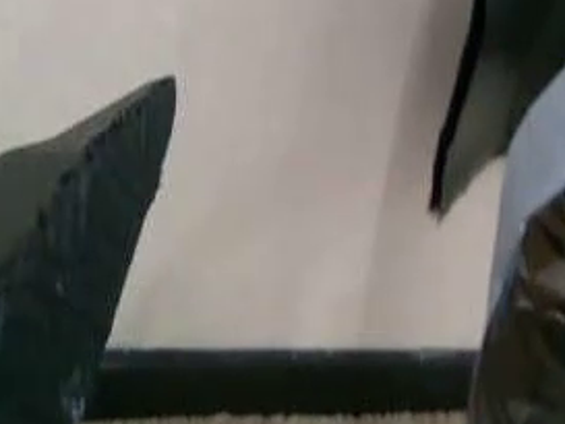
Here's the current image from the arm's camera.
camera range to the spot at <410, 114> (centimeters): 43.6
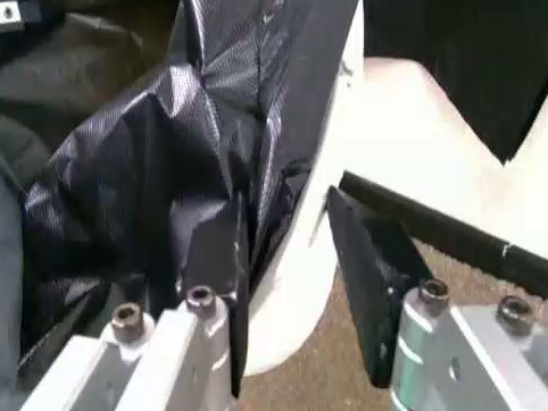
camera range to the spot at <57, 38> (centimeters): 25.1
